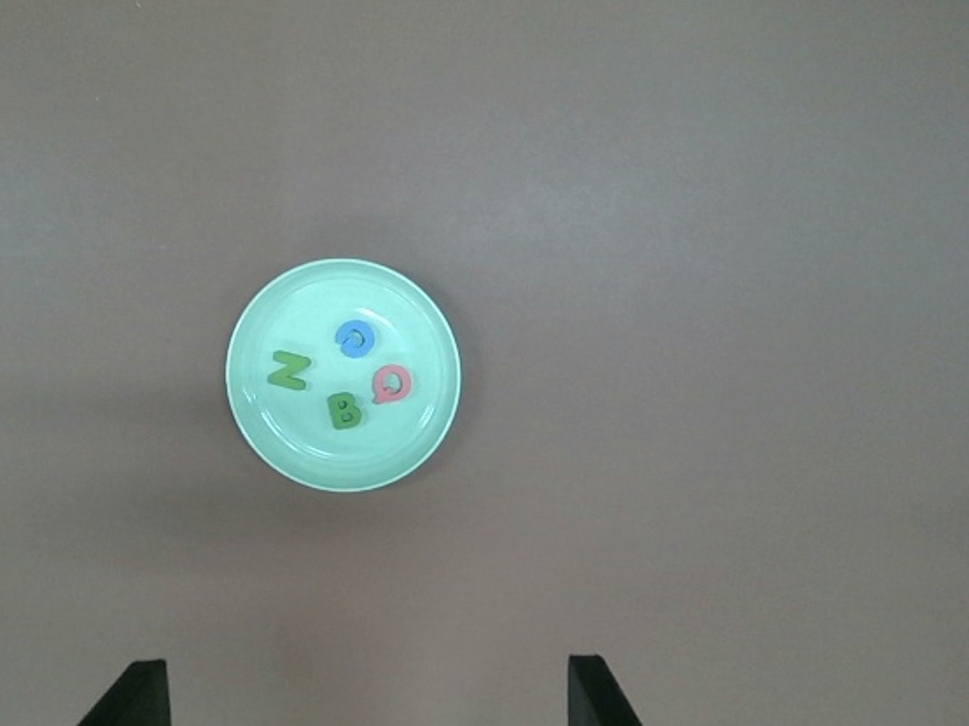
1. For alignment with the green plate at <341, 357>, is a left correction of the hand required? Yes or no?
yes
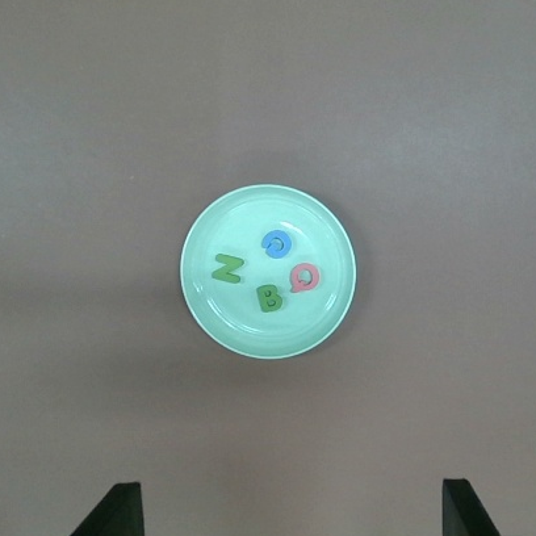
2. For alignment with the green plate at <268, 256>, is a left correction of the hand required? Yes or no?
yes
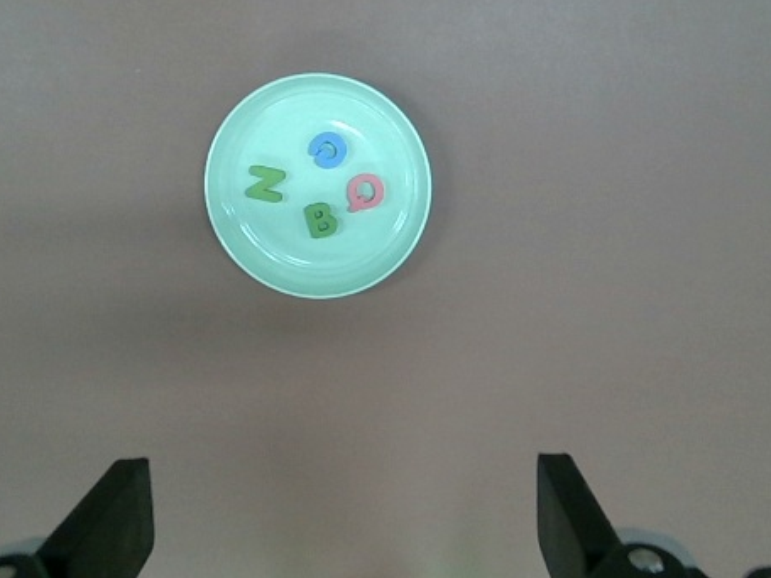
3. For alignment with the green plate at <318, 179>, is a left correction of the hand required? Yes or no?
yes
